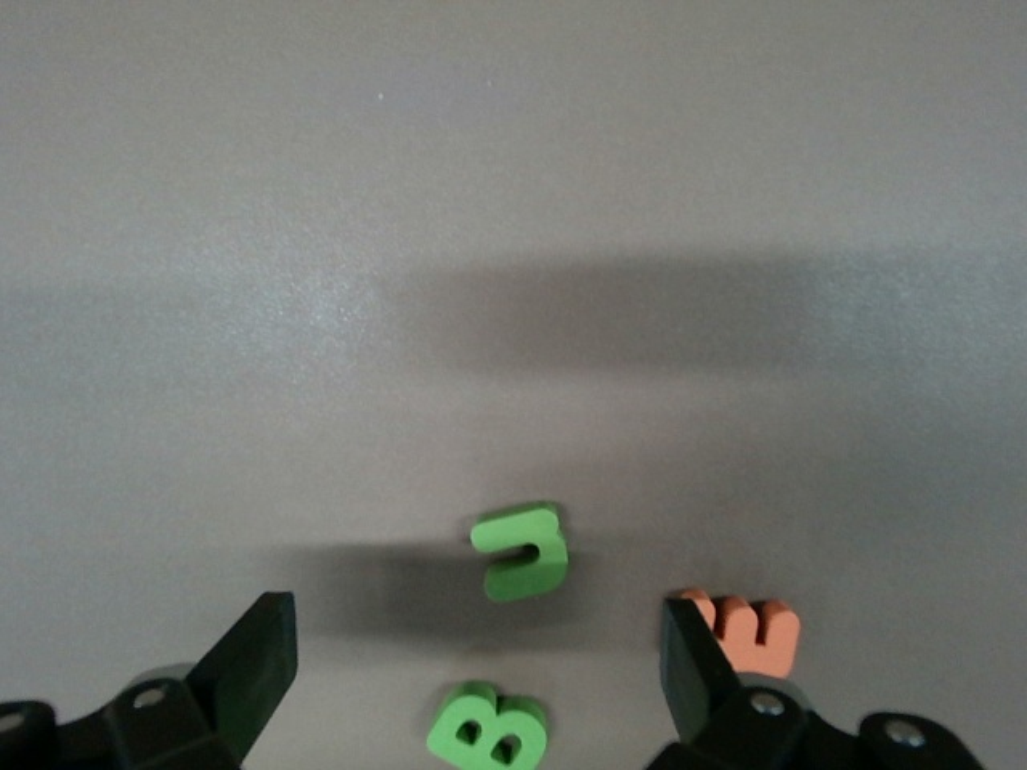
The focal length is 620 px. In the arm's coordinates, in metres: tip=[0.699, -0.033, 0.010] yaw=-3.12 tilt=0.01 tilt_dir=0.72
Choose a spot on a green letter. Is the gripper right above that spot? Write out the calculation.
Green letter: at (530, 525)
Where the gripper would land: (482, 604)
Error right in the picture ≈ 0.014 m
Error up in the picture ≈ 0.026 m
Picture right, in the arm's axes = (cos(yaw), sin(yaw)) = (cos(-3.12), sin(-3.12)) = (-1.000, -0.022)
Picture up, in the arm's axes = (-sin(yaw), cos(yaw)) = (0.022, -1.000)
Move = error right × picture right + error up × picture up = 0.014 × (-1.000, -0.022) + 0.026 × (0.022, -1.000) = (-0.013, -0.026) m
New position = tip + move = (0.699, -0.033) + (-0.013, -0.026) = (0.686, -0.059) m
Length of the move = √((-0.013)² + (-0.026)²) = 0.029 m
Lined up (within 0.02 m)? 0.029 ≥ 0.02, so no
